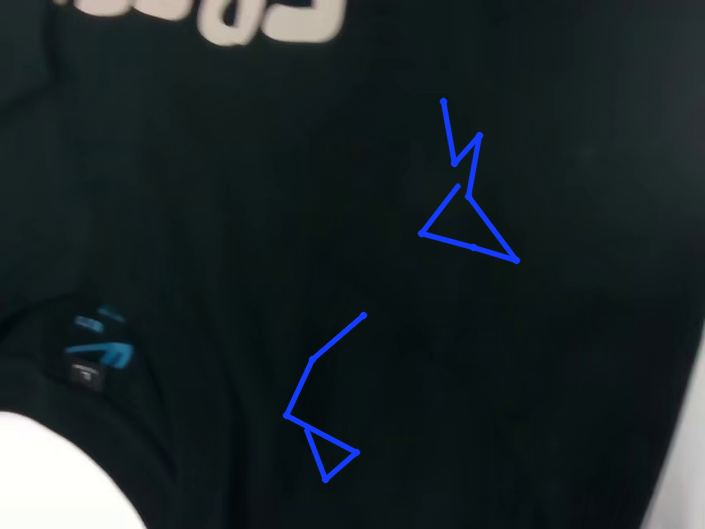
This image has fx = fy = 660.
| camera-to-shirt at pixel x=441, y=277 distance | 0.220m |
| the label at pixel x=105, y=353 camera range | 0.286m |
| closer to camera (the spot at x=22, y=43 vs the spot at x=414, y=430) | the spot at x=414, y=430 |
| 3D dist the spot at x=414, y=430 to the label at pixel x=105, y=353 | 0.144m |
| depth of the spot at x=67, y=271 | 0.304m |
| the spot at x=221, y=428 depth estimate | 0.253m |
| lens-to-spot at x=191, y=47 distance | 0.287m |
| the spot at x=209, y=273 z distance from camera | 0.265m |
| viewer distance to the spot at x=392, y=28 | 0.242m |
